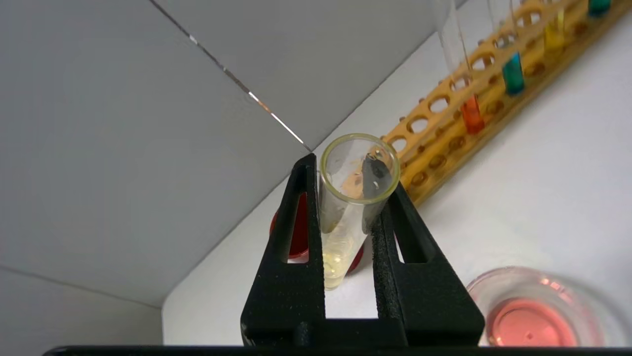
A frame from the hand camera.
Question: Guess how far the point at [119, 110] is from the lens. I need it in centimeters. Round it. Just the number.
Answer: 39

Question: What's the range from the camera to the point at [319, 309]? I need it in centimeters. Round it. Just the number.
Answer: 7

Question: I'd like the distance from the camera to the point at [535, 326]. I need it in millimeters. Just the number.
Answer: 258

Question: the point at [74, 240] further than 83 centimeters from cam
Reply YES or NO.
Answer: NO

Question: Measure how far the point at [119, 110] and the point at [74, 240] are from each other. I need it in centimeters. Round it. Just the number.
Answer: 22

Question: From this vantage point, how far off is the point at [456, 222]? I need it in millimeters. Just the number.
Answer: 340

